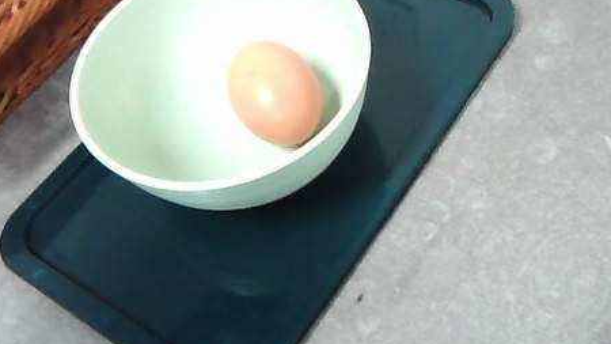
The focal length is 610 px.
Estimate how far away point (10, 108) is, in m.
0.343
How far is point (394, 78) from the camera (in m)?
0.333
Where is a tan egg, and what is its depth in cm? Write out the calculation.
Position in the image: (276, 90)
Edge pixels: (275, 42), (275, 144)
Apparent span = 144 − 42 = 102 px
Physical span ≈ 4.8 cm
Distance from the camera = focal length × physical span / apparent span = 610 × 4.8 / 102 = 28.7 cm
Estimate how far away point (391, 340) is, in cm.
27.0
